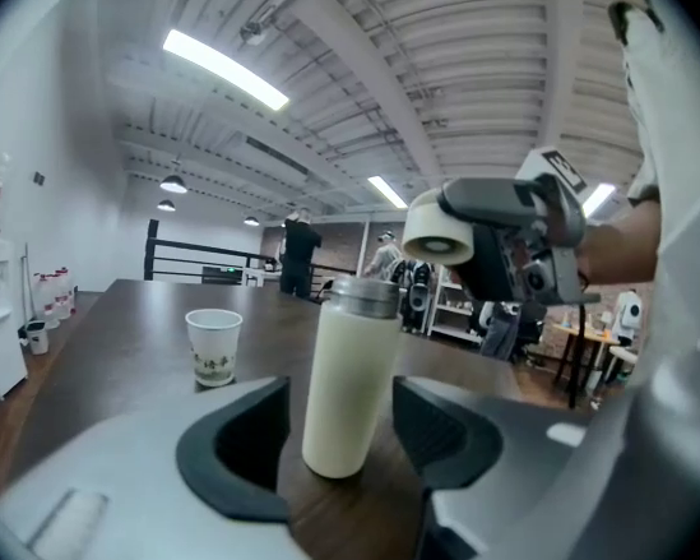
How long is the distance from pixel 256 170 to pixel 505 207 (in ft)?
14.750

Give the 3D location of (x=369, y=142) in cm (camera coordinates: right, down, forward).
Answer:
(28.8, -195.1, 238.7)

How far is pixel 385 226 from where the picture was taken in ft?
13.809

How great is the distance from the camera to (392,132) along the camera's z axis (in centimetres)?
210.2

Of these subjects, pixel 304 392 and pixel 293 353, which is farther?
pixel 293 353

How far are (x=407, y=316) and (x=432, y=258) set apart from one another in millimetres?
3316

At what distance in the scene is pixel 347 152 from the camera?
106.90 inches

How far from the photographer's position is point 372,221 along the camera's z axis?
14.264 ft

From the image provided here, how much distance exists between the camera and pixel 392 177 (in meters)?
3.249

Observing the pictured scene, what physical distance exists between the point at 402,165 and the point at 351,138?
950mm

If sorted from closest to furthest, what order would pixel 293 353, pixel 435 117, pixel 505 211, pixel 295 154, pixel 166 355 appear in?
pixel 505 211, pixel 166 355, pixel 293 353, pixel 435 117, pixel 295 154

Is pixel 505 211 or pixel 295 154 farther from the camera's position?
pixel 295 154

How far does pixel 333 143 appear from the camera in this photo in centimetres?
252.2

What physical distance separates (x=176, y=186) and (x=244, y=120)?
1594 mm

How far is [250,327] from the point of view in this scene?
42.3 centimetres

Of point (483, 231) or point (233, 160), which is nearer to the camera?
point (483, 231)

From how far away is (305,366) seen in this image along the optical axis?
30.9cm

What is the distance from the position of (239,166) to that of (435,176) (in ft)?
11.773

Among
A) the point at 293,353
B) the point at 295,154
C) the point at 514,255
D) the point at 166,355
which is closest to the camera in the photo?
the point at 514,255

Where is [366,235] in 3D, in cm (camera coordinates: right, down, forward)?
(38.7, -103.8, 438.2)

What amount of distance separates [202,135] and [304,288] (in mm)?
3095

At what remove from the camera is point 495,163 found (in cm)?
213.9

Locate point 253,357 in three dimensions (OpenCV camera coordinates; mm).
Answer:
(-166, 135, 293)
